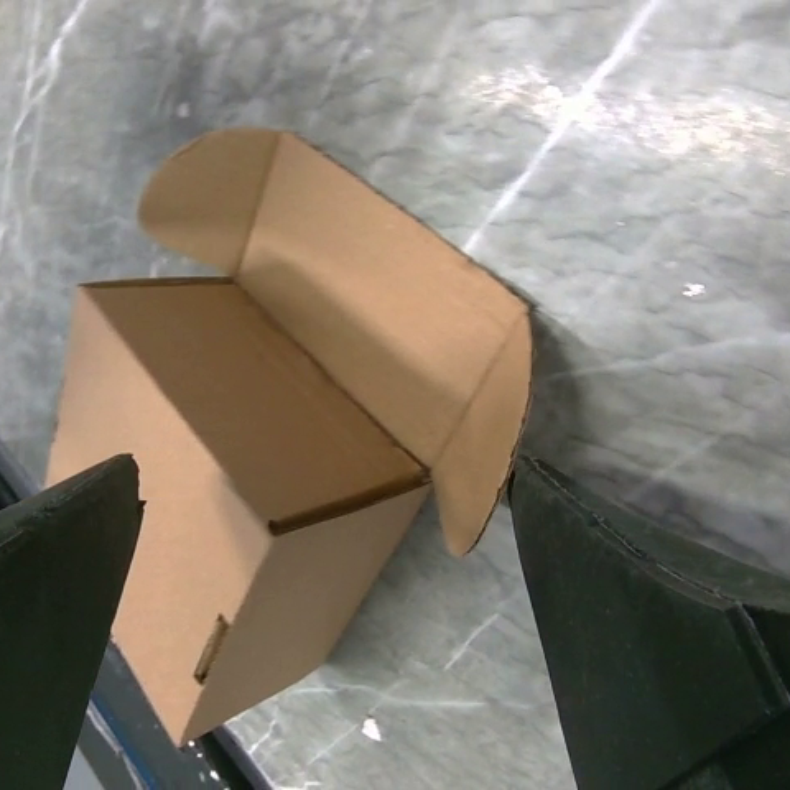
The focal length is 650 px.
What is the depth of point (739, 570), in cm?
8.3
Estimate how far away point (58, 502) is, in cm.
11.1
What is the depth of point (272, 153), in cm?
21.9
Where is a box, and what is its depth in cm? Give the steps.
Pixel: (292, 395)
Edges: (115, 638), (414, 220)
Size in the image = sqrt((414 - 115)^2 + (638 - 220)^2) = 514 px
True size: about 16.5 cm
Depth = focal length * true size / size in the image = 650 * 16.5 / 514 = 20.9 cm
